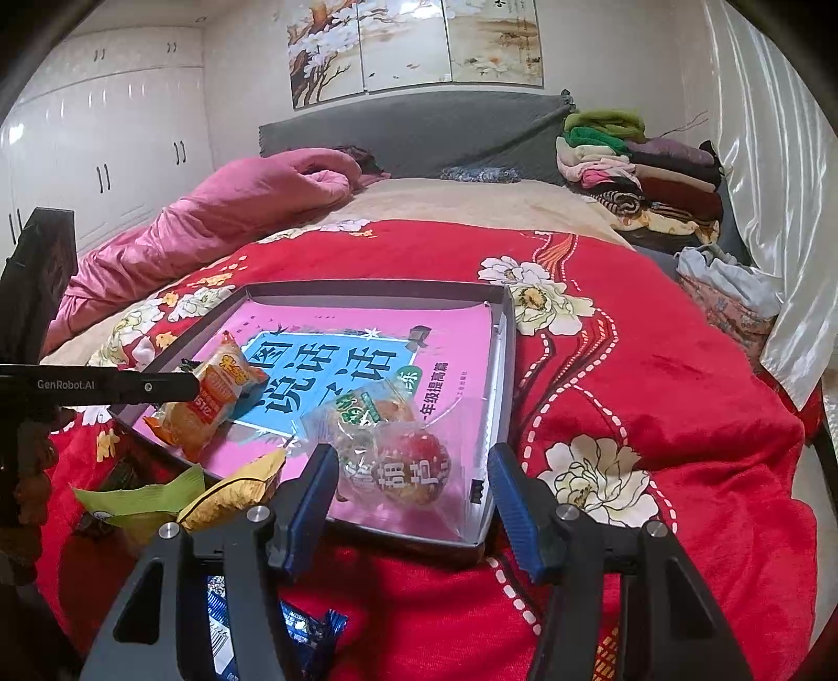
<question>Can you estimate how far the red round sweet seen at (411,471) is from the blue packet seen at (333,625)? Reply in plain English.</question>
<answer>The vector from the blue packet seen at (333,625) to the red round sweet seen at (411,471) has a length of 8.3 centimetres.</answer>
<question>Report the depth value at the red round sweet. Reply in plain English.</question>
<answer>Measured from the camera, the red round sweet is 11.1 centimetres away.</answer>
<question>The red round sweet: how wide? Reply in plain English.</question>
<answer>The breadth of the red round sweet is about 2.7 centimetres.</answer>
